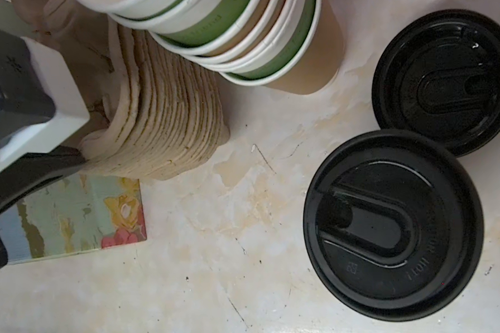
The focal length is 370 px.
For a two-finger grasp, how wide is the lid near column 392, row 217? Tell me briefly.
Close to 8.2cm.

What's the camera's distance to the lid near column 392, row 217? Answer in a sentence.
The lid near column 392, row 217 sits about 17.5cm away.

